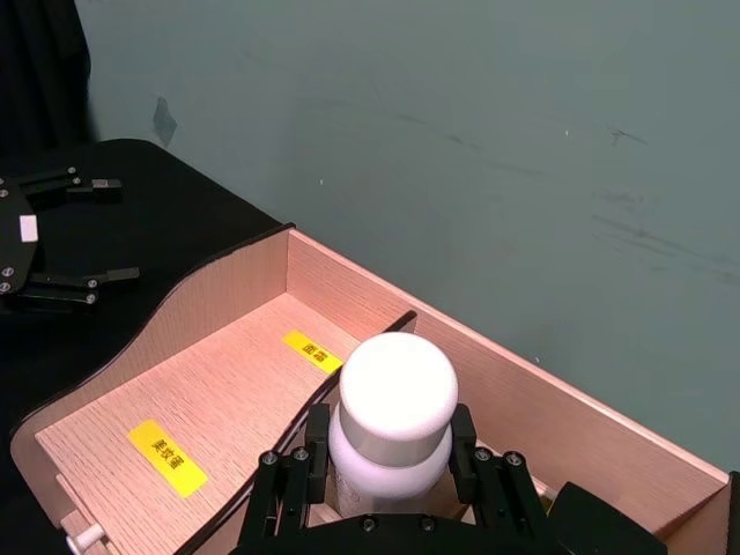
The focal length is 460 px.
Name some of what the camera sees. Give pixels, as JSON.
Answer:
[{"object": "cap", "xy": [398, 387]}]

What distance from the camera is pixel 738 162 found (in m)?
0.271

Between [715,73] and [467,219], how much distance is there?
195 millimetres

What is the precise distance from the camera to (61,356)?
36.5 cm

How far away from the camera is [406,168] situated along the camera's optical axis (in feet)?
1.413

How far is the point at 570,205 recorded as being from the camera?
345 millimetres

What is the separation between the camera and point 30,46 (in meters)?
0.706

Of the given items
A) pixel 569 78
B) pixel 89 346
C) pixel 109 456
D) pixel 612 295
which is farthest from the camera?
pixel 89 346

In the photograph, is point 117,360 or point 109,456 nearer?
point 109,456

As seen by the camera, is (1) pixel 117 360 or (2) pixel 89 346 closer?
(1) pixel 117 360

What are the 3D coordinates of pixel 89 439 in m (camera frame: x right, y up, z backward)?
(-0.138, -0.081, -0.225)

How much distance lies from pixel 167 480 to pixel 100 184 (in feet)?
0.686

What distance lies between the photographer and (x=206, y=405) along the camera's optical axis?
251 mm

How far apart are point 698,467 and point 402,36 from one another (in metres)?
0.359

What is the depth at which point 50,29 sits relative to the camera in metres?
0.715

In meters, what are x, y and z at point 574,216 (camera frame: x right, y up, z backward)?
(0.158, 0.047, -0.346)

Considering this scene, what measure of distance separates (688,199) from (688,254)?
0.039 meters

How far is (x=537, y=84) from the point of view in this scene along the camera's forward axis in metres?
0.328
